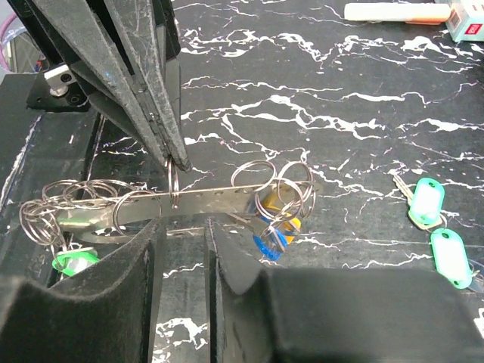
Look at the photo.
- I'm aiming for the green key located at [448, 246]: left or right from here?
= right
- Determine the axial distance between the fingertips and the green key located at [448, 246]. I need it in centimetres. Round it. Digits only.
= 4
